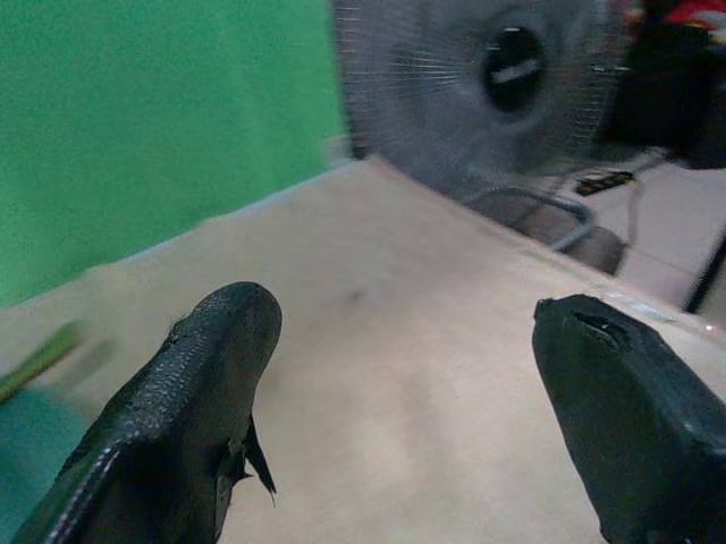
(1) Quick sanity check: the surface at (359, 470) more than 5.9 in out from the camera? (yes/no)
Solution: yes
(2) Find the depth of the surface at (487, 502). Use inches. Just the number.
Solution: 6.9
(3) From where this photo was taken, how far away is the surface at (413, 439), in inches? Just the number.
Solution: 7.9
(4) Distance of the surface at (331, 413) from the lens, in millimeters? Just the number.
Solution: 217
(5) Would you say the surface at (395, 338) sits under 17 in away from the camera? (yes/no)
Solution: yes
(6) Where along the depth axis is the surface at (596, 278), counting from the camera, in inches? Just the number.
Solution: 10.3
